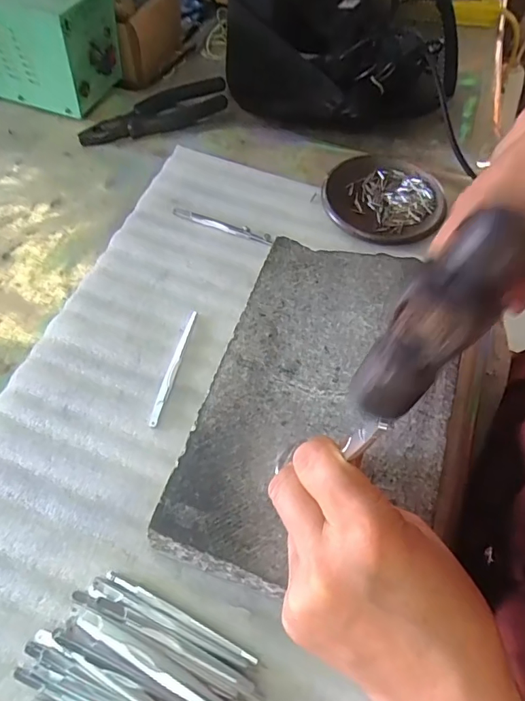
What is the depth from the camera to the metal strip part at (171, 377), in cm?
36.5
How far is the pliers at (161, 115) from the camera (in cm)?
50.5
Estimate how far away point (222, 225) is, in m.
0.432
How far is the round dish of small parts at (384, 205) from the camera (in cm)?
44.4
